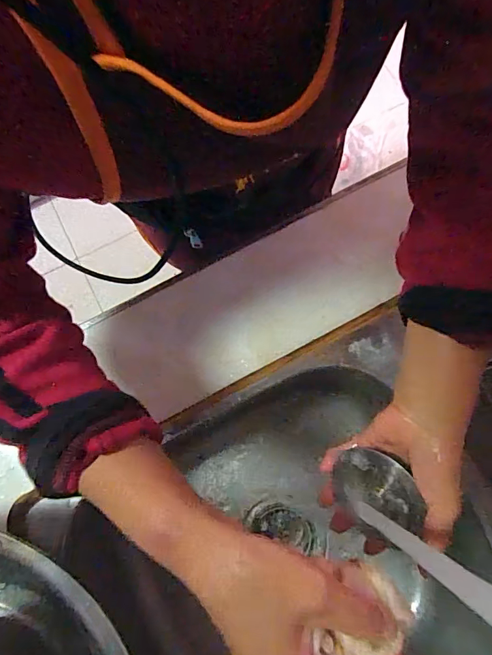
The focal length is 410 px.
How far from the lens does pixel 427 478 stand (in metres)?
0.300

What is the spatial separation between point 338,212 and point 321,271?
0.065m

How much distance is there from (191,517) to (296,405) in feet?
1.200

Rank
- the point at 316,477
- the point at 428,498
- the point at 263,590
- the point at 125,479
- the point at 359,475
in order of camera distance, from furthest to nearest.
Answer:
the point at 316,477, the point at 359,475, the point at 428,498, the point at 125,479, the point at 263,590

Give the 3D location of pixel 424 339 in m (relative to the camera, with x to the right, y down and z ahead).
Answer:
(0.128, 0.009, 0.300)

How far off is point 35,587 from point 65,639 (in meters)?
0.053

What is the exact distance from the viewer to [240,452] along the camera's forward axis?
0.556 meters

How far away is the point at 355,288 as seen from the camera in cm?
42.6

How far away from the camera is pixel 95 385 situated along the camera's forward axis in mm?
259

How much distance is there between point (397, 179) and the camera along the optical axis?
0.428 metres

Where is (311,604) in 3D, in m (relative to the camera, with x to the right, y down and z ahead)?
(0.032, 0.135, 0.203)

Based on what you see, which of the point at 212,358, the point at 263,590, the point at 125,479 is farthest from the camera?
the point at 212,358

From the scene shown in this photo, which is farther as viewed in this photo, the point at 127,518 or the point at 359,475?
the point at 359,475

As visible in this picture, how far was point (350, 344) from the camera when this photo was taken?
0.428 metres

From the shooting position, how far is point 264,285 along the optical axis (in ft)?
1.414

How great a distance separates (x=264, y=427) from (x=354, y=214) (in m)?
0.298

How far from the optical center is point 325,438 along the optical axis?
53.7cm

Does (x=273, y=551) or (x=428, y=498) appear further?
(x=428, y=498)

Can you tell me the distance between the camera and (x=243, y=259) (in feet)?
1.429

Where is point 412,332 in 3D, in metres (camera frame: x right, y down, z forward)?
(0.123, 0.004, 0.307)

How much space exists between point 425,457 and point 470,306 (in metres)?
0.112

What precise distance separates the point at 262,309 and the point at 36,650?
37.6cm

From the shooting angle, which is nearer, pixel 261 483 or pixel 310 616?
pixel 310 616
